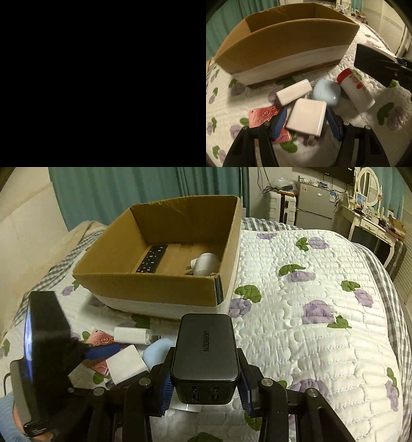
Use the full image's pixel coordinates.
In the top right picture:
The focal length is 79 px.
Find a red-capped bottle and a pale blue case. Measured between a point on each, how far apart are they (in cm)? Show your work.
Red-capped bottle: pixel (356, 90), depth ≈ 10.3 cm
Pale blue case: pixel (326, 93), depth ≈ 12.1 cm
Offset in the image plane ≈ 4.4 cm
Depth offset = 12.1 - 10.3 = 1.8 cm
Total distance = √(offset in the image plane² + depth offset²) = √(4.4² + 1.8²) = 4.8 cm
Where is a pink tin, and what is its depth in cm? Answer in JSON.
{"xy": [264, 115], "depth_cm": 11.4}
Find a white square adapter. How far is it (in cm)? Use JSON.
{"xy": [307, 116], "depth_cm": 10.2}
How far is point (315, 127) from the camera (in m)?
0.091
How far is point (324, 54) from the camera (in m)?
0.114
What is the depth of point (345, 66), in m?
0.157
